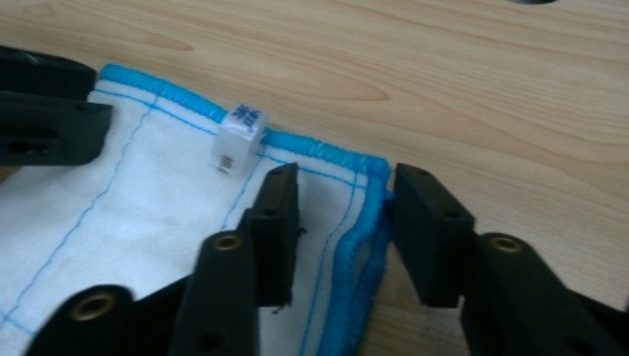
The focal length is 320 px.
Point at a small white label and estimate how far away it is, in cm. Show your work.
Position in the image: (244, 125)
Edge pixels: (226, 174), (249, 106)
Size in the image = √((249 − 226)² + (174 − 106)²) = 72 px
Real size ≈ 2.2 cm
Depth = focal length × real size ÷ size in the image = 320 × 2.2 ÷ 72 = 9.8 cm
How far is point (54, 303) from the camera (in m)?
0.086
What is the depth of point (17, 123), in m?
0.102
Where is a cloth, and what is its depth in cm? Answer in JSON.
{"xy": [107, 221], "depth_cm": 9.4}
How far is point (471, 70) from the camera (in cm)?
14.0
